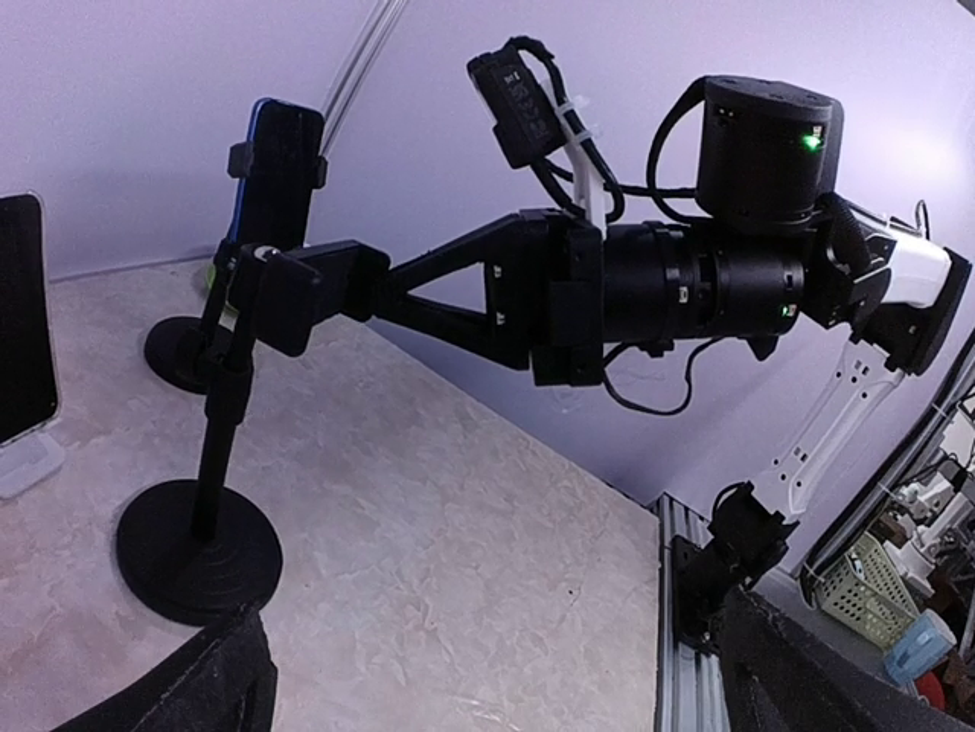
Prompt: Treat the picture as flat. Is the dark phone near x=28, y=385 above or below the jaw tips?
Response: The dark phone near x=28, y=385 appears above the jaw tips in the picture.

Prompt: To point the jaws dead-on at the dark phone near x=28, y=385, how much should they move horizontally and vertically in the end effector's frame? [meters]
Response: Move the gripper 0.290 meters left and 0.033 meters down.

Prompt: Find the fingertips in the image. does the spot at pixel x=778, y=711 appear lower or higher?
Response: The spot at pixel x=778, y=711 is lower in the image.

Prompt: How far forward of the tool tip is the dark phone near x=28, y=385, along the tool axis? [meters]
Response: 0.160 meters forward.

